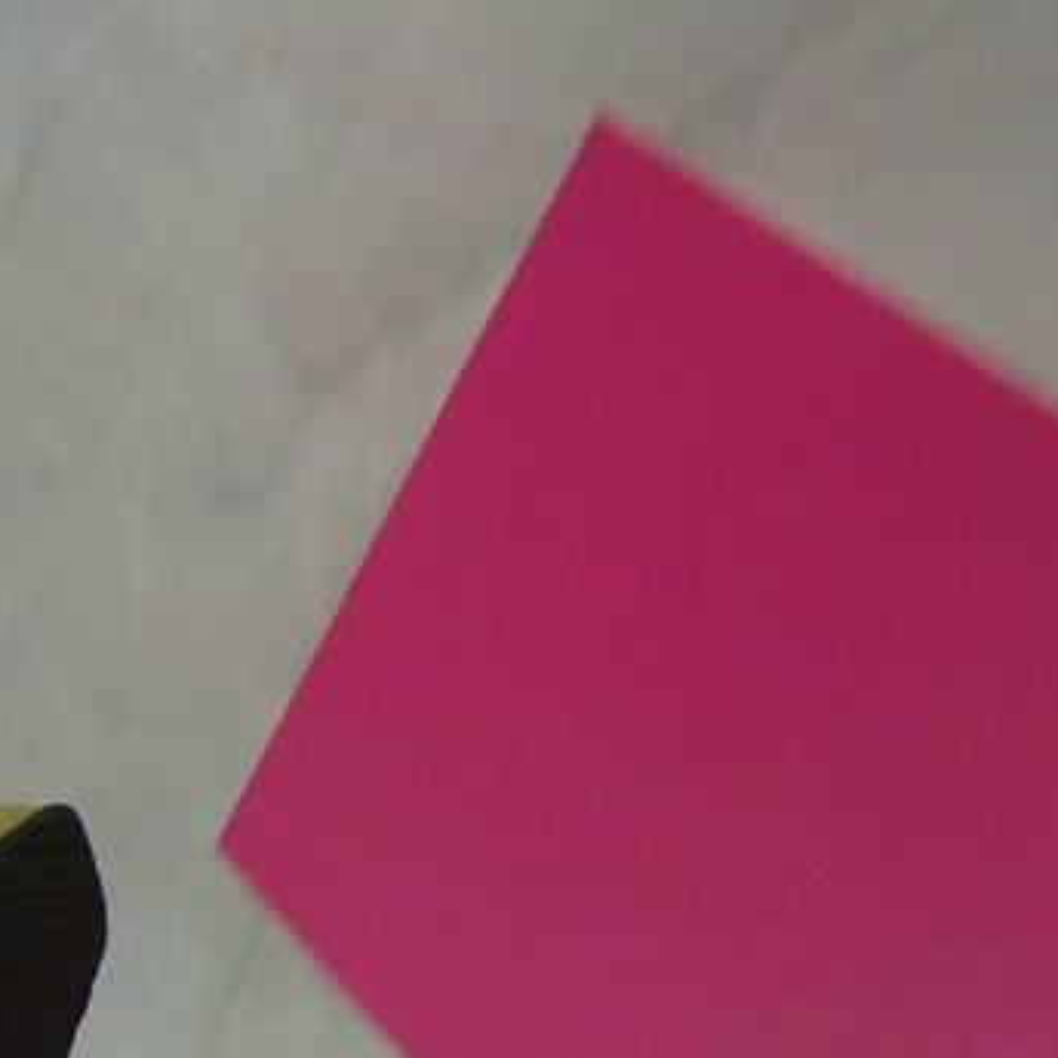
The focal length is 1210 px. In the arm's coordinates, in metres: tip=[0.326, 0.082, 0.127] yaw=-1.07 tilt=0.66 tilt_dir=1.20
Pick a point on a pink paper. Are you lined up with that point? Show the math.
Pink paper: pixel (795, 758)
Where the gripper would land, going straight down: (1000, 652)
Gap right in the image ≈ -0.037 m
Gap up in the image ≈ -0.021 m
Image right, in the arm's axes = (cos(yaw), sin(yaw)) = (cos(-1.07), sin(-1.07)) = (0.480, -0.877)
Image up, in the arm's axes = (-sin(yaw), cos(yaw)) = (0.877, 0.480)
Move = gap right × image right + gap up × image up = -0.037 × (0.480, -0.877) + (-0.021) × (0.877, 0.480) = (-0.036, 0.022) m
Goal = tip + move = (0.326, 0.082) + (-0.036, 0.022) = (0.290, 0.104) m
Distance to move = √((-0.036)² + 0.022²) = 0.042 m
Lined up (within 0.02 m)? 0.042 ≥ 0.02, so no
